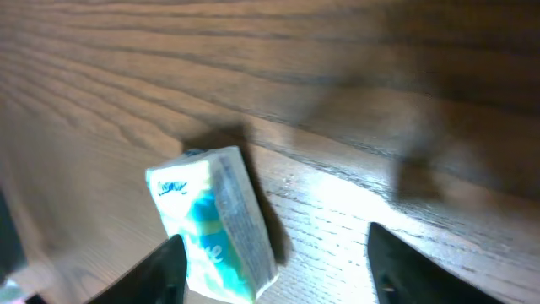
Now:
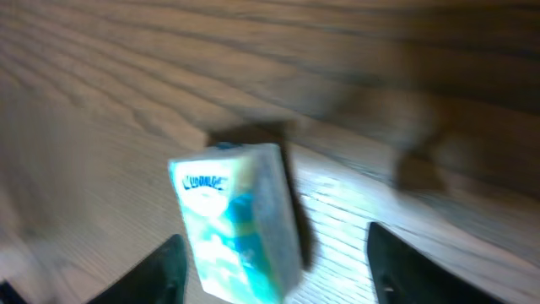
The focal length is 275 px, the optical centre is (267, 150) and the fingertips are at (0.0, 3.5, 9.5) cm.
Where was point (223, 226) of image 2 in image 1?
[191, 226]
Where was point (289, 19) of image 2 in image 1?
[236, 30]
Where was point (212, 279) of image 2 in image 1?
[192, 276]
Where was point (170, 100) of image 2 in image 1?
[148, 114]
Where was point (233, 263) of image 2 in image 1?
[204, 259]
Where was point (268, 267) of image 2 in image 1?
[237, 261]
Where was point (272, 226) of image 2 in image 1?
[238, 223]
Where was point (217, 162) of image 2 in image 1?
[181, 168]
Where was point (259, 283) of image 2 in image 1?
[229, 277]
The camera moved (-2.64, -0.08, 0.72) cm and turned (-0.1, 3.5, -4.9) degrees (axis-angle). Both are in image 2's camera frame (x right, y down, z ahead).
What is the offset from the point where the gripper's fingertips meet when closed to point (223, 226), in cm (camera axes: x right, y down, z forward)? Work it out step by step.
Same point in image 1: (191, 226)
Lens distortion: small
With the camera's turn undone = (191, 226) rotated by (0.1, -3.5, 4.9) degrees = (166, 219)
Parallax in x = 166 - 223 = -57 px
Pixels from centre = 166 - 267 = -101 px
Depth = (focal length * move right - pixels from centre * move ahead) / parallax = (275 * (-2.64) - (-101) * 0.72) / (-57) = (-726 - (-72.72)) / (-57) = -653.28 / (-57) = 11.5 cm
Right of the camera = (x - centre x) * depth / focal length = (223 - 267) * 11.5 / 275 = -1.8 cm
Down from the camera = (y - centre y) * depth / focal length = (226 - 150) * 11.5 / 275 = 3.2 cm
From the fingertips = (right, down, depth) - fingertips = (-1.8, 3.2, 11.5) - (0.0, 3.5, 9.5) = (-1.8, -0.3, 2.0) cm
If I closed now, would that point be between the fingertips? no
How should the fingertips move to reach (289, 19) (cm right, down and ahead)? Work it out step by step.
Same point in image 1: (236, 30)
Lens distortion: small
With the camera's turn undone = (236, 30) rotated by (0.1, -3.5, 4.9) degrees = (229, 26)
Parallax in x = 229 - 289 = -60 px
Pixels from centre = 229 - 267 = -38 px
Depth = (focal length * move right - pixels from centre * move ahead) / parallax = (275 * (-2.64) - (-38) * 0.72) / (-60) = (-726 - (-27.36)) / (-60) = -698.64 / (-60) = 11.6 cm
Right of the camera = (x - centre x) * depth / focal length = (289 - 267) * 11.6 / 275 = 0.9 cm
Down from the camera = (y - centre y) * depth / focal length = (19 - 150) * 11.6 / 275 = -5.5 cm
From the fingertips = (right, down, depth) - fingertips = (0.9, -5.5, 11.6) - (0.0, 3.5, 9.5) = (0.9, -9.0, 2.1) cm
If I closed now, would that point be between the fingertips? no
